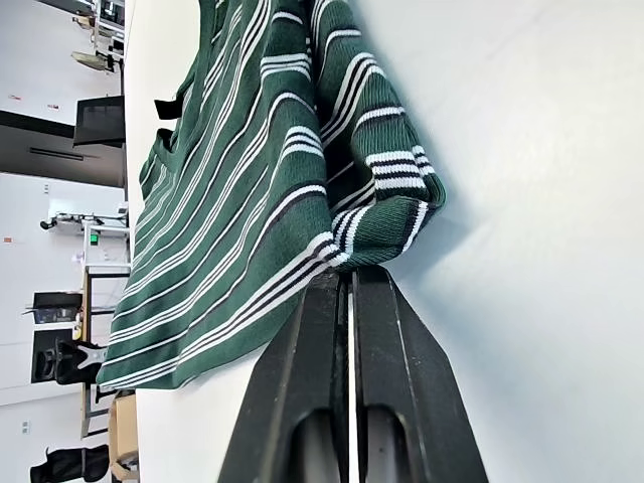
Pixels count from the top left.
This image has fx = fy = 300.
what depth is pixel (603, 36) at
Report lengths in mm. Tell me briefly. In this image, the depth of pixel (603, 36) is roughly 73 mm.
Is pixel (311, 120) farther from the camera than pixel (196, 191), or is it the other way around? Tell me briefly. In this photo, of pixel (311, 120) and pixel (196, 191), the more distant one is pixel (196, 191).
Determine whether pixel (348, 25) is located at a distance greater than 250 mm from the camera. no
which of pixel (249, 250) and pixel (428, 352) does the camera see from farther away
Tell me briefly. Between pixel (249, 250) and pixel (428, 352), the greater distance from the camera belongs to pixel (249, 250).
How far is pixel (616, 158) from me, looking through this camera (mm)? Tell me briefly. The distance between the lens and pixel (616, 158) is 71 mm.
